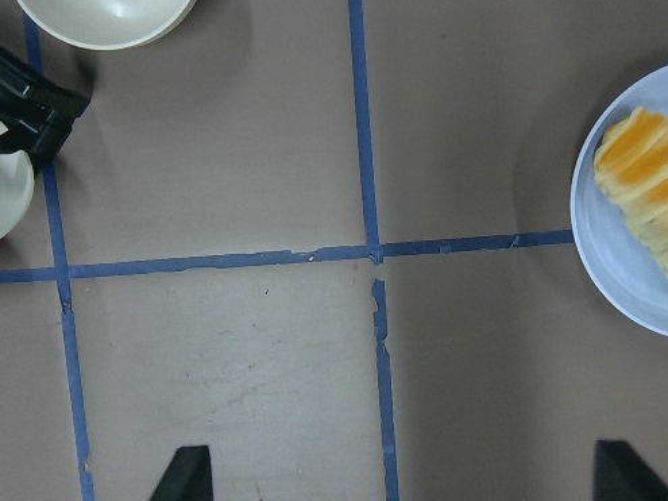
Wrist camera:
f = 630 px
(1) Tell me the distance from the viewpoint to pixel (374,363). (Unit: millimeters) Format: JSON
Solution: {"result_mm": 491}
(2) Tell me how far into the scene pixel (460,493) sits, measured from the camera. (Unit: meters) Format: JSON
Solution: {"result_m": 0.503}
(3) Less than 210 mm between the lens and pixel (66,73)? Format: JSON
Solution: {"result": false}
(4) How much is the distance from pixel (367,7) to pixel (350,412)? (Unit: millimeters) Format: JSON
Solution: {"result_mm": 305}
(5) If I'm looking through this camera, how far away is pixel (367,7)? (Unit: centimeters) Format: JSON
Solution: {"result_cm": 44.7}
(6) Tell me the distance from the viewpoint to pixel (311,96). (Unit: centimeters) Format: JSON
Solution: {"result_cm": 46.0}
